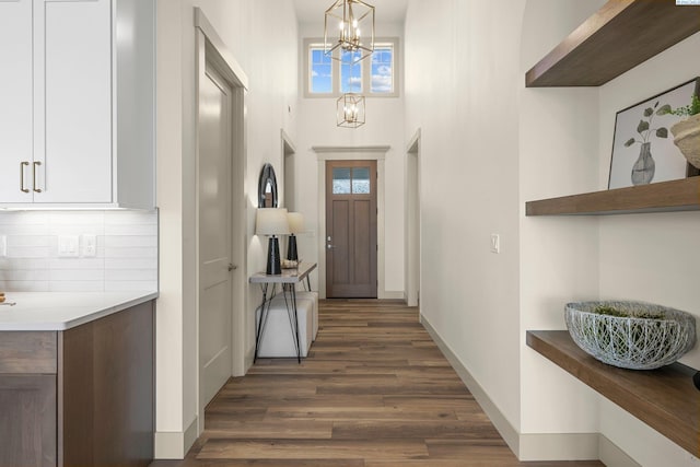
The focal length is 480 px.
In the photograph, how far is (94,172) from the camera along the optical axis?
7.03 feet

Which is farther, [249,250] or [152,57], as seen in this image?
[249,250]

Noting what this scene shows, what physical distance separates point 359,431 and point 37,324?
5.93 feet

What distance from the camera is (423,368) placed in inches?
160

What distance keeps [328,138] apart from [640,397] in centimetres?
683

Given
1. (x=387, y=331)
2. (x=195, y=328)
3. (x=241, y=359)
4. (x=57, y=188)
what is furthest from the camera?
(x=387, y=331)

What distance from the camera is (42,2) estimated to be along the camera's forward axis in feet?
7.08

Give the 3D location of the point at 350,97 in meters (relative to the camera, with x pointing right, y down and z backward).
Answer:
(0.01, -2.16, -7.64)

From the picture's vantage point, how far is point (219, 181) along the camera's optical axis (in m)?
3.54

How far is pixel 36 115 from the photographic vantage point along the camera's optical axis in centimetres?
214

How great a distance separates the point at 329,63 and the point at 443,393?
613 cm

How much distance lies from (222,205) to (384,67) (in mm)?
5306

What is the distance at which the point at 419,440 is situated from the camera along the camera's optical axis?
8.82ft

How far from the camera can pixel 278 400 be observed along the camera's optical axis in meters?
3.31

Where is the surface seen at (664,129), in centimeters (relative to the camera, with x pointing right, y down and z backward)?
(124, -41, -189)

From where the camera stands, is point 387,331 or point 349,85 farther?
point 349,85

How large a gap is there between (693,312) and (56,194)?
268cm

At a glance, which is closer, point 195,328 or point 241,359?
point 195,328

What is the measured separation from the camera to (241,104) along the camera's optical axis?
3.82 meters

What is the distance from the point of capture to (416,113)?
20.5 ft

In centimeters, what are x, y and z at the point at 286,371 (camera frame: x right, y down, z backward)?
(-53, 114, -397)

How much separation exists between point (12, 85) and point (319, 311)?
5.09 m

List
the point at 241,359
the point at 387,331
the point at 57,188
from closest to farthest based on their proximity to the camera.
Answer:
the point at 57,188 → the point at 241,359 → the point at 387,331
